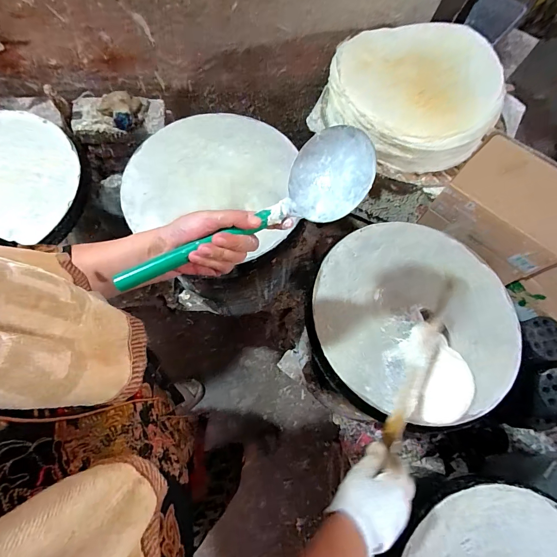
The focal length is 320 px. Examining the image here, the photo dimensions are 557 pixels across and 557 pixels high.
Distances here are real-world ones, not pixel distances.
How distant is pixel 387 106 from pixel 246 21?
1.512ft

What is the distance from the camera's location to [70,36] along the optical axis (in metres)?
0.817

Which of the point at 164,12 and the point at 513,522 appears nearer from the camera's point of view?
the point at 513,522

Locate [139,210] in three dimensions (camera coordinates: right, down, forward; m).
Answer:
(-0.267, -0.130, 0.615)

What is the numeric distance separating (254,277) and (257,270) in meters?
0.022

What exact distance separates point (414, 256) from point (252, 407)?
0.861 meters

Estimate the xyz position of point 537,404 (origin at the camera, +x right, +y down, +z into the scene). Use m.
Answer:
(0.536, 0.261, 0.665)

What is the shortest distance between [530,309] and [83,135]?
1209 mm

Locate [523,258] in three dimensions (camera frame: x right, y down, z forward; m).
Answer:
(0.524, -0.043, 0.687)

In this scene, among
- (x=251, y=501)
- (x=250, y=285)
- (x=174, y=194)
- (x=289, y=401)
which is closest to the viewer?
(x=174, y=194)

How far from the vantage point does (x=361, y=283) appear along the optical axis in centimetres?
59.1

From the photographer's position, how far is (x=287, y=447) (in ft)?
3.779

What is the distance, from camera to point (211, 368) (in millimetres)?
1262

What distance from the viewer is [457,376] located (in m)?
0.527

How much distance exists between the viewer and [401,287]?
586mm

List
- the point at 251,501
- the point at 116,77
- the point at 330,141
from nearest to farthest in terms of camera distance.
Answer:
the point at 330,141, the point at 116,77, the point at 251,501

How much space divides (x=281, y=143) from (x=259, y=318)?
737mm

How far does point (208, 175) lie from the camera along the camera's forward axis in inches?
26.09

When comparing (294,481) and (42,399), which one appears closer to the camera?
(42,399)

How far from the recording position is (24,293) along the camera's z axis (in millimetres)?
208

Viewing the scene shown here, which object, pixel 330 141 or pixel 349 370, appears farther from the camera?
pixel 349 370

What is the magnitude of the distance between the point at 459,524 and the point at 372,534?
0.588ft

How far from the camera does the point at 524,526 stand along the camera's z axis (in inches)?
18.54
